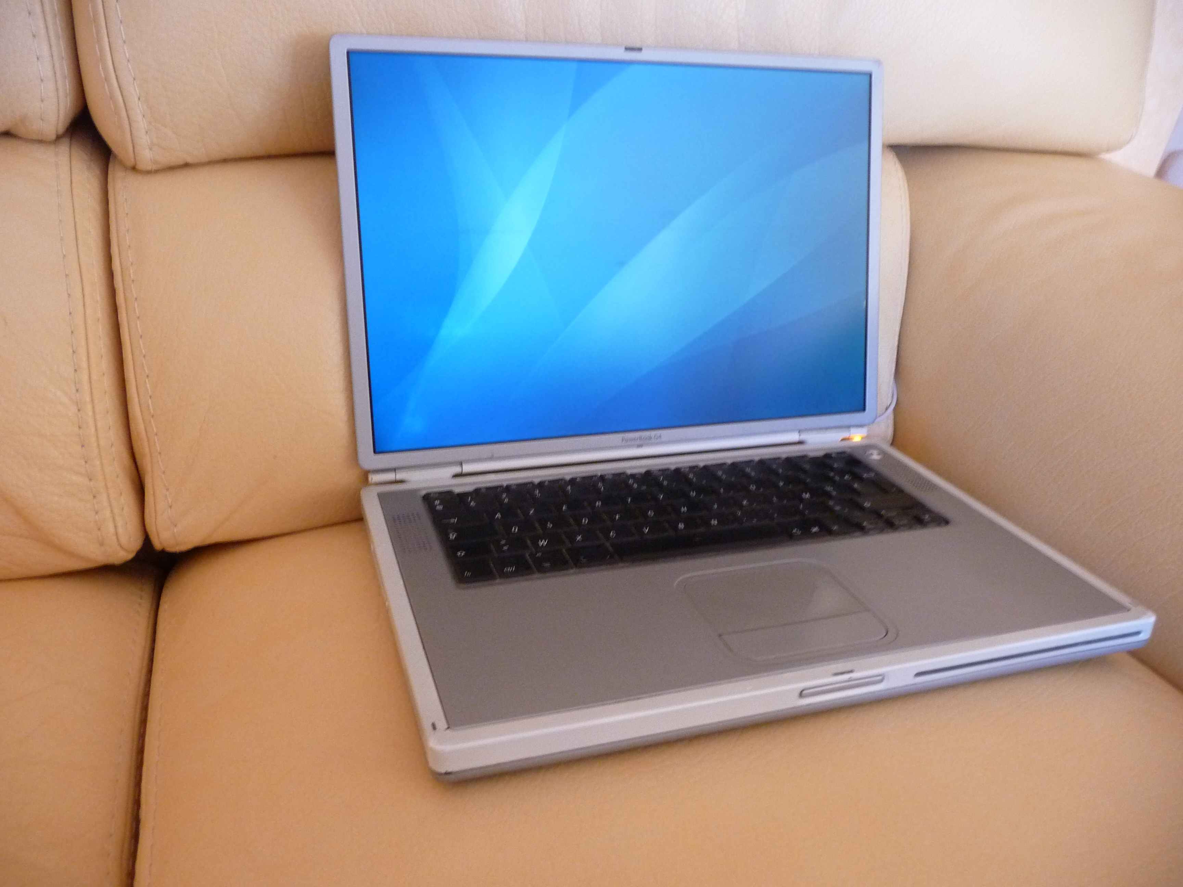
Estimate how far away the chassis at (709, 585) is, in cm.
49.9
